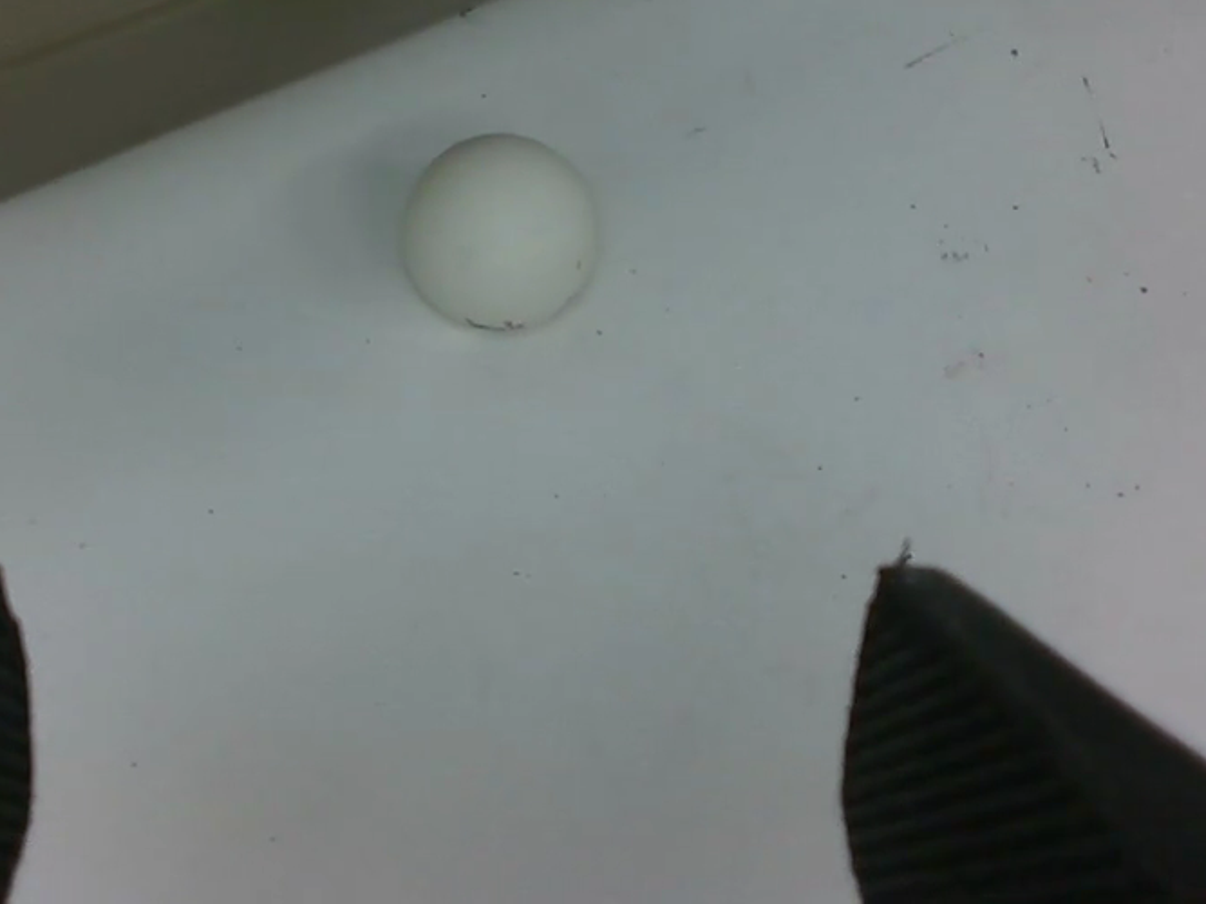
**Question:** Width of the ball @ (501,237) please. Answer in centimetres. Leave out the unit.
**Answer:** 3.9

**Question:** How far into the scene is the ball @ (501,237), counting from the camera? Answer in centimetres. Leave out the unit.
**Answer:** 31.4

